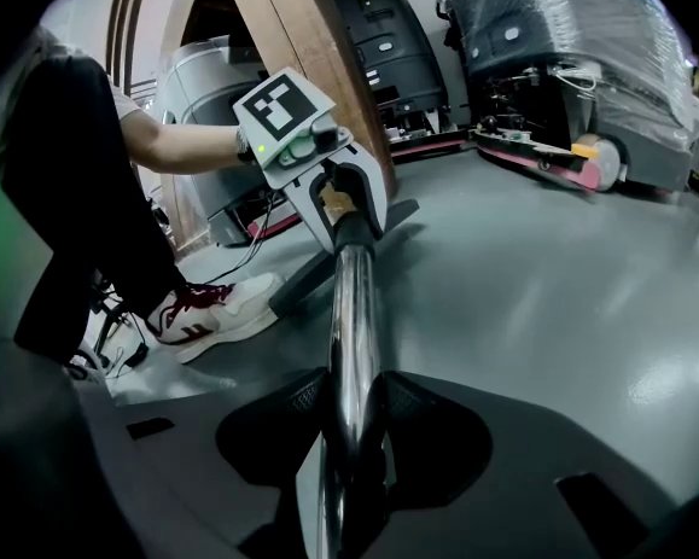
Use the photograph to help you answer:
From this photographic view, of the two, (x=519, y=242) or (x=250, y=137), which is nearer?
(x=250, y=137)

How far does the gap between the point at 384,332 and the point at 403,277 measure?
85mm

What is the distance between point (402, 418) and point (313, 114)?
0.237 meters

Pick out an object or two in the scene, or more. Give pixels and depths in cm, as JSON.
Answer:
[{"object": "floor nozzle", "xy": [301, 283], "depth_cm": 21.3}]

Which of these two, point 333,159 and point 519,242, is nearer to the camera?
point 333,159

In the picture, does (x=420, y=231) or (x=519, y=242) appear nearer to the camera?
(x=519, y=242)

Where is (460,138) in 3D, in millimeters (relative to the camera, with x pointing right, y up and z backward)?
(491, 637, -616)

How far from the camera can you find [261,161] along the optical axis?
14.4cm

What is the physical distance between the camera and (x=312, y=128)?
14.3cm

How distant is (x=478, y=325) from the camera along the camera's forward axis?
153 mm

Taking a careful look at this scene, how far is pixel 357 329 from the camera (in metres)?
0.111

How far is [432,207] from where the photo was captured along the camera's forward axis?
35.3 cm

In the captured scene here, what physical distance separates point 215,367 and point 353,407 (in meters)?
0.265

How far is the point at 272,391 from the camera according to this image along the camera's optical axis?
0.064 metres

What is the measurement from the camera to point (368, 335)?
0.110 m

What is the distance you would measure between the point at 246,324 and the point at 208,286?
9.6cm

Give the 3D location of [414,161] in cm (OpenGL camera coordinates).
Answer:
(30.2, 55.8, -74.0)

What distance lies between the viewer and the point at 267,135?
0.436 feet
